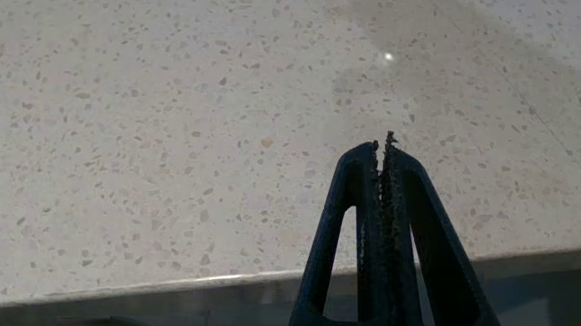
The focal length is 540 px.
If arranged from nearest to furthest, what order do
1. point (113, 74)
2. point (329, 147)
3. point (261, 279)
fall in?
1. point (261, 279)
2. point (329, 147)
3. point (113, 74)

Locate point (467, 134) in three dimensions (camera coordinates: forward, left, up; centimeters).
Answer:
(24.1, -8.1, 1.3)

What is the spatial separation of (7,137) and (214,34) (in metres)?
0.105

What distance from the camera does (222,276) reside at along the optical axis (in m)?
0.213

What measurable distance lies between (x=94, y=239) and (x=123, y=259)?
0.051 feet

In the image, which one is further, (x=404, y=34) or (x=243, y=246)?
(x=404, y=34)

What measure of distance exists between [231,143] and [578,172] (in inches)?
6.14

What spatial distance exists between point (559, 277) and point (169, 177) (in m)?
0.178

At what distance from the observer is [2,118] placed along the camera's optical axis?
250mm

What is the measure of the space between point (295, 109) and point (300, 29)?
0.048 m

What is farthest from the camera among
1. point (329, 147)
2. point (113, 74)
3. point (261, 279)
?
point (113, 74)

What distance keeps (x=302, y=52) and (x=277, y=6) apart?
0.105ft

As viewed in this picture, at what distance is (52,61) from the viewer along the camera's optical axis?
265 mm

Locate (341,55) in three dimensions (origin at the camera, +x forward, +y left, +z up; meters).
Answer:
(0.263, -0.025, 0.052)

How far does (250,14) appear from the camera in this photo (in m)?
0.276

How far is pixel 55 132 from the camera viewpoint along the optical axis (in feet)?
0.807

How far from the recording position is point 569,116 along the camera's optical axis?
9.61 inches

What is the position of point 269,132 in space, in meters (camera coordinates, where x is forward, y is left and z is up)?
(0.244, 0.009, 0.013)

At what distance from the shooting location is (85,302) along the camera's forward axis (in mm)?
212

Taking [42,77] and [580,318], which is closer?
[580,318]

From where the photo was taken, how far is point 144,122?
247mm

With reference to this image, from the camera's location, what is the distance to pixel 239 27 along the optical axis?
0.892ft

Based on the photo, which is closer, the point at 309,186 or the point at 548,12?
the point at 309,186
